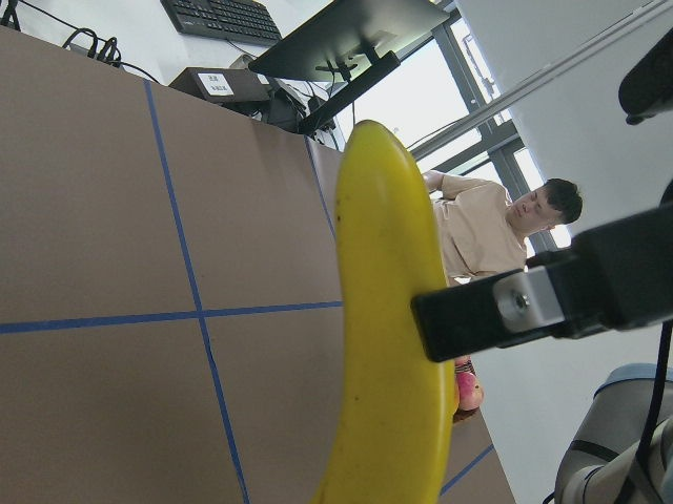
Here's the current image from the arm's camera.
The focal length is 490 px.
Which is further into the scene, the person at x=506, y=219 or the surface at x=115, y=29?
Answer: person at x=506, y=219
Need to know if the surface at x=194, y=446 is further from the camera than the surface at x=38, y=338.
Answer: Yes
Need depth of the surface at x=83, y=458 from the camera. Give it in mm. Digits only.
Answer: 488
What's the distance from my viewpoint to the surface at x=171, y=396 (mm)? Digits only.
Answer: 593
